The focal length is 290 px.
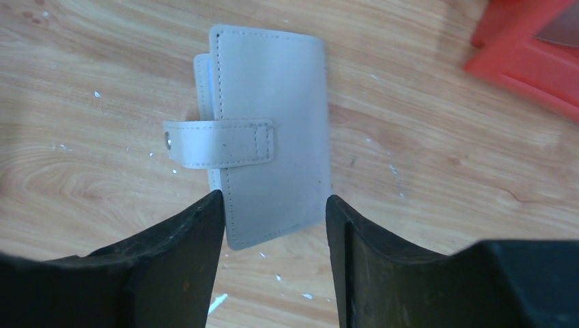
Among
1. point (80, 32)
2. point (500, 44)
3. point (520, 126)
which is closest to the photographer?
point (500, 44)

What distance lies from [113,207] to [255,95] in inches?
4.90

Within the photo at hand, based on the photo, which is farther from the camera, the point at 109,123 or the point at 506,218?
the point at 506,218

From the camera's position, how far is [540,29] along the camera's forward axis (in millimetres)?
135

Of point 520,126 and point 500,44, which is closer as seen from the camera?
point 500,44

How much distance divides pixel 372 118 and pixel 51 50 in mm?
200

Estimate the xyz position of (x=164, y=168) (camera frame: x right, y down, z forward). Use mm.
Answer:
(-79, 4, 189)

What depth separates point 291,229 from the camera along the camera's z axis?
169 mm

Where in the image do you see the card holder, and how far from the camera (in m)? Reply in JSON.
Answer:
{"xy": [273, 116], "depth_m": 0.155}

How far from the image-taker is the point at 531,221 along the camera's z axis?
213 millimetres

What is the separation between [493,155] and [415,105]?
6.8cm

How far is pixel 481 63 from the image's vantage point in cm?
15.6

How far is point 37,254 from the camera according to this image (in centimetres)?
19.4

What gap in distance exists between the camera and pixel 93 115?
0.180m

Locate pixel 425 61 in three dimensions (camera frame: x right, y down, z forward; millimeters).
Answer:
(89, -65, 187)

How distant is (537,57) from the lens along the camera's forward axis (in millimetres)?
147

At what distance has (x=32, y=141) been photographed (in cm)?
18.0

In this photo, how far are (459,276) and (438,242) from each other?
19.6cm
